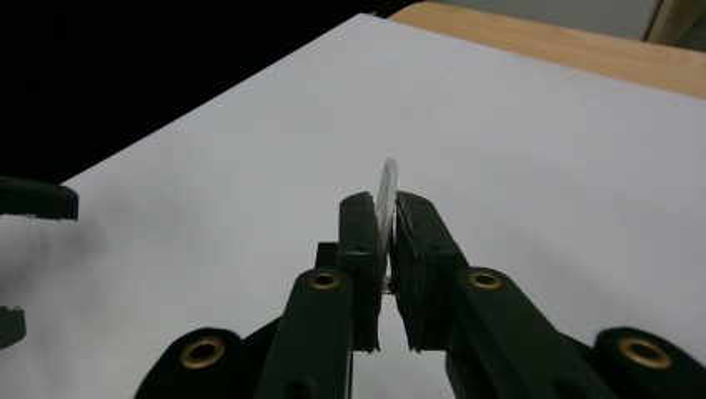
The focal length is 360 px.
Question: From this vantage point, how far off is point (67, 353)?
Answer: 20 centimetres

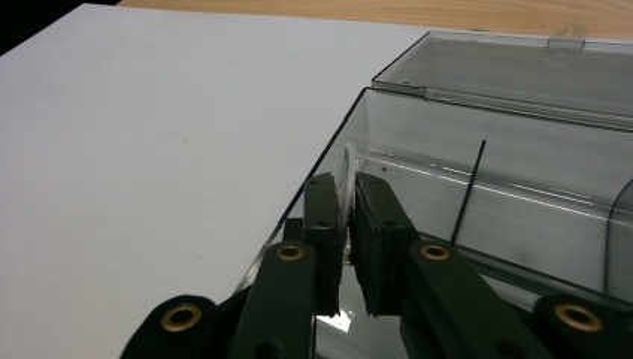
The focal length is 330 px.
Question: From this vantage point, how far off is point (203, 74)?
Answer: 30 centimetres

